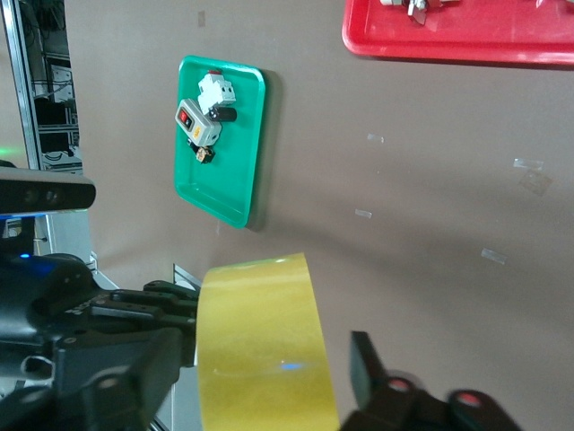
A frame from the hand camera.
Between the spot at pixel (x=100, y=105) and the spot at pixel (x=460, y=151), the one lying at greater depth is the spot at pixel (x=100, y=105).
Weighing the spot at pixel (x=73, y=59) against the spot at pixel (x=64, y=317) for camera distance, the nearer is the spot at pixel (x=64, y=317).
The range from the camera to the spot at pixel (x=518, y=334) is 48.4cm.
